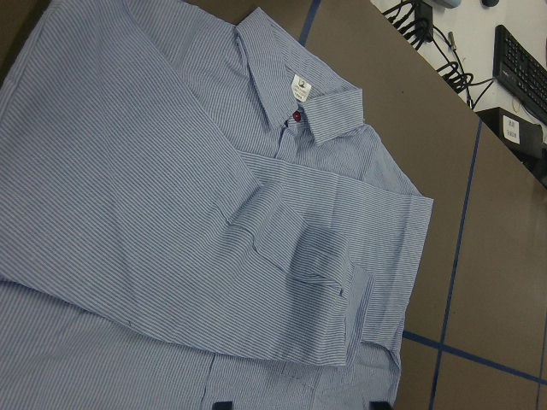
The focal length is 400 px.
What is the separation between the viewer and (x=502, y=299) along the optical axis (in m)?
0.737

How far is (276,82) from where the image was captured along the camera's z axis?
16.62 inches

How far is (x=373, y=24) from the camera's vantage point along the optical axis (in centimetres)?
53.7

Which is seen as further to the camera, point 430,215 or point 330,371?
point 430,215

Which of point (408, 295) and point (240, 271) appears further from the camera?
point (408, 295)

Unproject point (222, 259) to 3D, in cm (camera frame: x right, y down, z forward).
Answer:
(-4.9, 4.9, 37.6)

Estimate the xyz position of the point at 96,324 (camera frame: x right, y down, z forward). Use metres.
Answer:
(-0.139, 0.091, 0.310)

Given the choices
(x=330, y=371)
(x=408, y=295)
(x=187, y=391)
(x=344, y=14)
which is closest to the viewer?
(x=187, y=391)

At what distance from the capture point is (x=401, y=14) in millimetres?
763

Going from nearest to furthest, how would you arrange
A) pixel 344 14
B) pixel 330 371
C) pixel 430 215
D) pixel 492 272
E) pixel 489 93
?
pixel 330 371
pixel 344 14
pixel 430 215
pixel 492 272
pixel 489 93

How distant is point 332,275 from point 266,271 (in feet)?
0.231

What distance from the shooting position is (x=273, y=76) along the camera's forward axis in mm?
419

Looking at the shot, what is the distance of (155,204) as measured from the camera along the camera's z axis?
33.7 cm

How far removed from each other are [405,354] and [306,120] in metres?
0.352

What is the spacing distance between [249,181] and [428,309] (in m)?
0.362

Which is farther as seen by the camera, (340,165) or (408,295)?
(408,295)

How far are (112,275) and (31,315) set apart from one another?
60 millimetres

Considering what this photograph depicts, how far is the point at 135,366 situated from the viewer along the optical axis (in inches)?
12.93

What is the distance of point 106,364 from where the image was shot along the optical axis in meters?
0.315

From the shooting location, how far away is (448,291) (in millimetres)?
622

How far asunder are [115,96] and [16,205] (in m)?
0.113

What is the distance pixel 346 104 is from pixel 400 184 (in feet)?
0.488

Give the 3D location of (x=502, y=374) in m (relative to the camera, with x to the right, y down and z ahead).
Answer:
(0.419, 0.306, 0.725)
